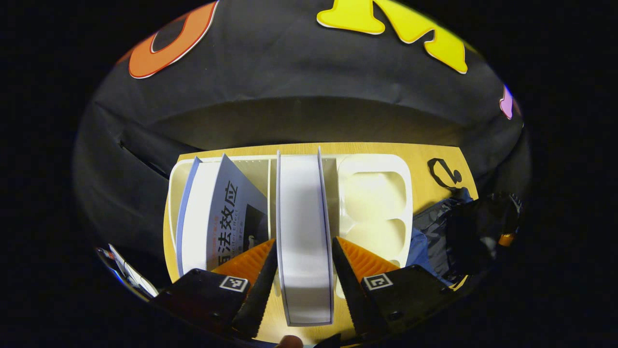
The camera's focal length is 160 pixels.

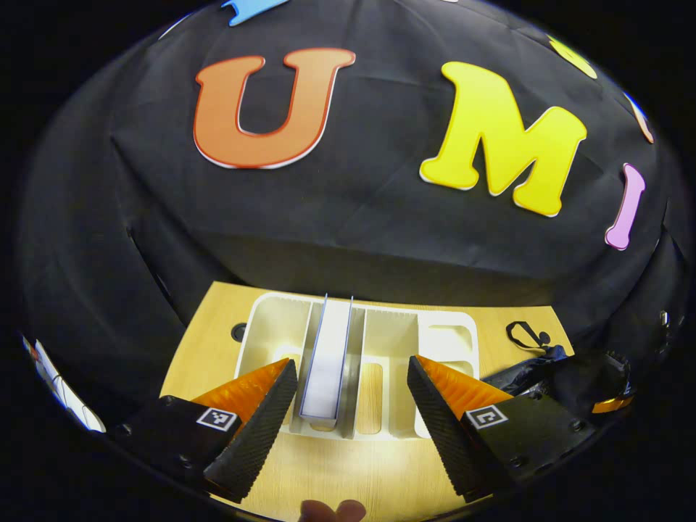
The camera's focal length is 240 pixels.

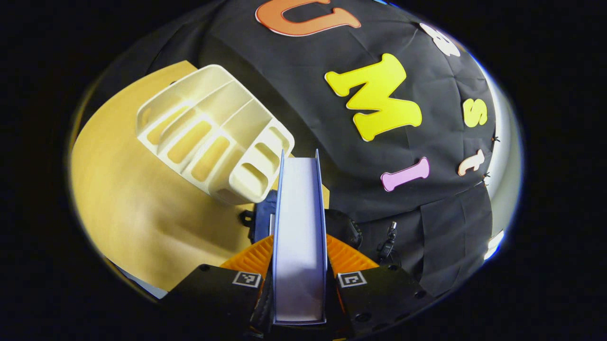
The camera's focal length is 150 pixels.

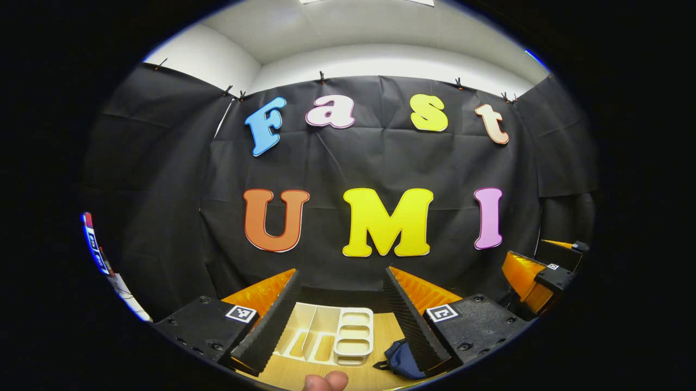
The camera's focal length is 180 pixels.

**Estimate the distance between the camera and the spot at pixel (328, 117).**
~74.0 cm

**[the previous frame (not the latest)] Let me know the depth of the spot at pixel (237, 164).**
~29.6 cm

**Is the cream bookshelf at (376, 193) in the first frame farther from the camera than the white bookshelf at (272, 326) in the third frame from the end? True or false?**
False

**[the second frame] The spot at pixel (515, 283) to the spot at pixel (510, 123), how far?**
~44.0 cm

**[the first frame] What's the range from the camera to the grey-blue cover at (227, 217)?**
~10.9 cm

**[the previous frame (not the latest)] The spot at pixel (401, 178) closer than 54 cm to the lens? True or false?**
False

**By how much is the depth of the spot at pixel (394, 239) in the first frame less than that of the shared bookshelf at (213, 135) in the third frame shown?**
23.2 cm

